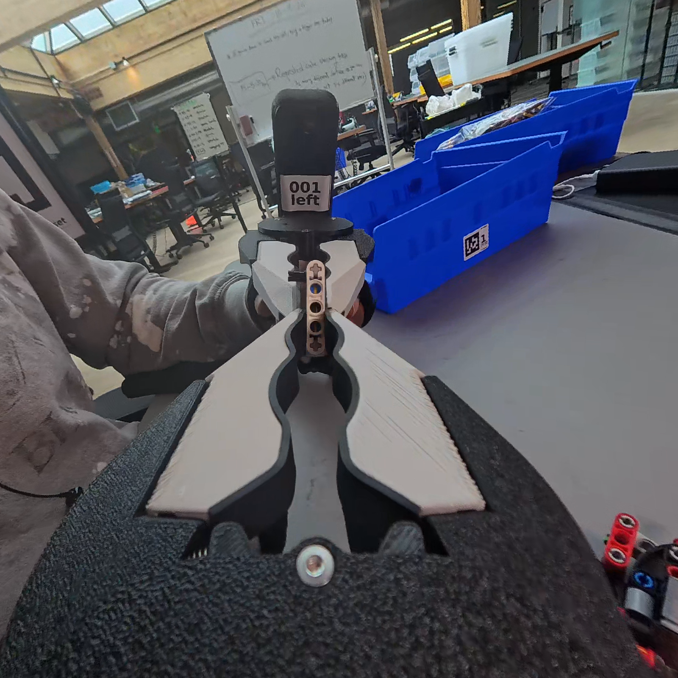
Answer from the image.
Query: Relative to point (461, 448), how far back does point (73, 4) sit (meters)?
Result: 3.76
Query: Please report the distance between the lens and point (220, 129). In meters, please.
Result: 2.15
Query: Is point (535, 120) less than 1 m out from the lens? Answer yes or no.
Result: Yes.
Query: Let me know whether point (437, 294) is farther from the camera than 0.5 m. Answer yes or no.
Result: No.
